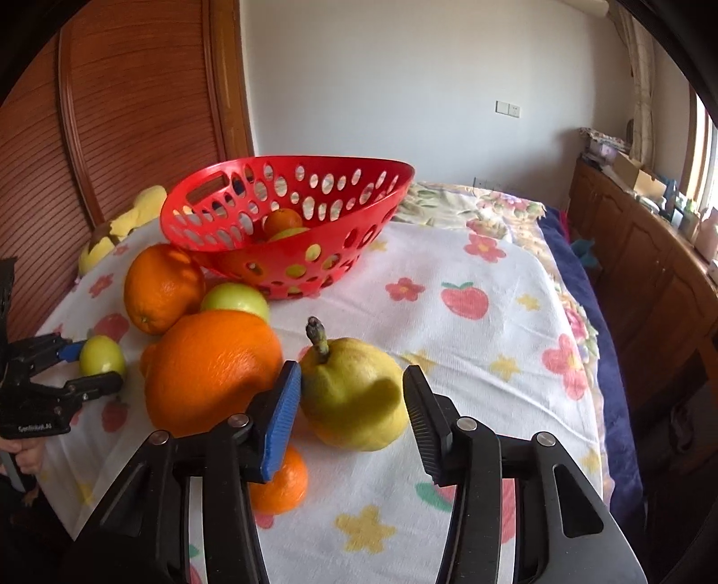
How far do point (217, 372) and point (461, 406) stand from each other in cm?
15.2

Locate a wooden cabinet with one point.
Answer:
(650, 251)

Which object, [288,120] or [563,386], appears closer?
[563,386]

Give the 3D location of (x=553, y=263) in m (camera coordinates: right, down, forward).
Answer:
(0.670, -0.109, 0.731)

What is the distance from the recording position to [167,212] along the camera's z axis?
0.207 meters

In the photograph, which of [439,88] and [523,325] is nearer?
[523,325]

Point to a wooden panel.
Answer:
(134, 112)

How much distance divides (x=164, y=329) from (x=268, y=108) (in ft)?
7.360

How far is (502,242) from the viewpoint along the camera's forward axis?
319 mm

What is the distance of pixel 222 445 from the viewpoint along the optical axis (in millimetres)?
64

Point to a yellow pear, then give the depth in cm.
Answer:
[354,399], 11.7 cm

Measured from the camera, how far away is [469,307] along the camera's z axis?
0.777 ft

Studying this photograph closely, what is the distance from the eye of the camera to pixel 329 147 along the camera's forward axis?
1893 millimetres

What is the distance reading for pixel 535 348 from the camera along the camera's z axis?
0.196m

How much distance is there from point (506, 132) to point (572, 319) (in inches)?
59.85

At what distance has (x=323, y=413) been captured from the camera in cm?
11.8

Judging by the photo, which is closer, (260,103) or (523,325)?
(523,325)

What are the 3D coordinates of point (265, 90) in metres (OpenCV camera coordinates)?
(-0.674, -1.615, 1.642)

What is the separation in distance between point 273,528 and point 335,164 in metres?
0.365

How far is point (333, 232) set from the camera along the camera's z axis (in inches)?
6.77

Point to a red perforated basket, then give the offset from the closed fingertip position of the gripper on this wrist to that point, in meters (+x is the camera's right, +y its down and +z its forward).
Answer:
[287, 162], offset (-0.085, -0.213, 0.198)
